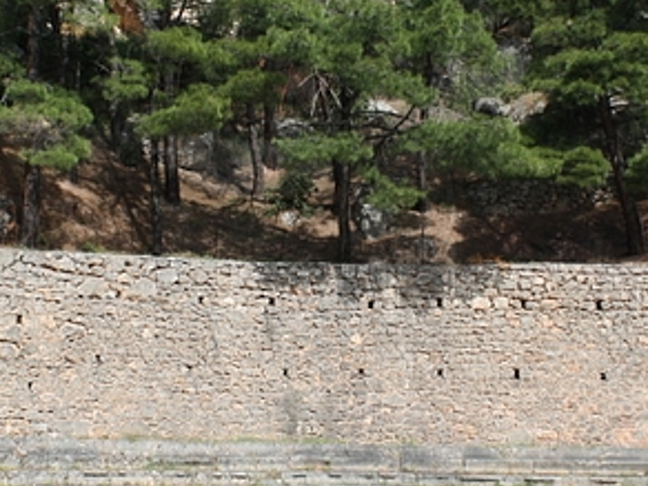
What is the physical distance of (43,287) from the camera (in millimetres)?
16049

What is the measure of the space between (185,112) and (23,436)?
6127mm

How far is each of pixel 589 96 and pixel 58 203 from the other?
9.84 metres

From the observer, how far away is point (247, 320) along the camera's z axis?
17.4 meters

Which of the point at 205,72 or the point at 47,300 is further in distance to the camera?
the point at 205,72

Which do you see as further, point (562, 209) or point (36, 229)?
point (562, 209)

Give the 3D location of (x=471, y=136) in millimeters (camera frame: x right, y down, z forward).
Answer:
(2195, -1600, 18712)

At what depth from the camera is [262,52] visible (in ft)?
65.3

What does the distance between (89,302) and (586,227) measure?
41.1ft

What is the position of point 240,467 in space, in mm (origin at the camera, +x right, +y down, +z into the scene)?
(-1031, 2745, 15309)

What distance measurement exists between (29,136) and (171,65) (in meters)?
3.06

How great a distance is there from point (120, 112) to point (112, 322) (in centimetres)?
1082

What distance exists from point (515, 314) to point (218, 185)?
9.51m

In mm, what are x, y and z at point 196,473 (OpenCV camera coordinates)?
(-1517, 2724, 14721)

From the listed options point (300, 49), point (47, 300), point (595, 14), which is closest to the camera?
point (47, 300)

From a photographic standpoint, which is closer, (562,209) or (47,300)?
(47,300)

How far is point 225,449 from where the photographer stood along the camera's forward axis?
1559 centimetres

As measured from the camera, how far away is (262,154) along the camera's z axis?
88.9 ft

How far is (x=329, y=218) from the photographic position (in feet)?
83.2

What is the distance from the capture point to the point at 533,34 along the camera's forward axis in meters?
23.3

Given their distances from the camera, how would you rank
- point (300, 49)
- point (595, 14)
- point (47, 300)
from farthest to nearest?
1. point (595, 14)
2. point (300, 49)
3. point (47, 300)

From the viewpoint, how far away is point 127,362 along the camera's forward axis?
16532mm

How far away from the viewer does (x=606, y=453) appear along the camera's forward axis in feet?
55.5
